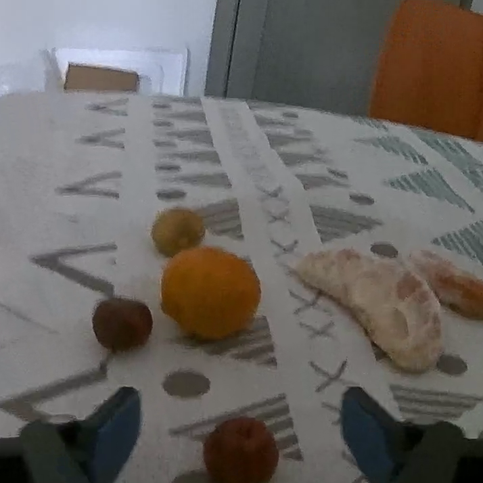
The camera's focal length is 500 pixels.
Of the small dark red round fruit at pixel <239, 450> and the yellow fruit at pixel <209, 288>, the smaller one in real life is the small dark red round fruit.
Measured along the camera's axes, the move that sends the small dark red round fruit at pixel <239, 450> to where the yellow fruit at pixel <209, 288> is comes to 0.013 meters to the left, 0.052 meters up and 0.046 meters forward.
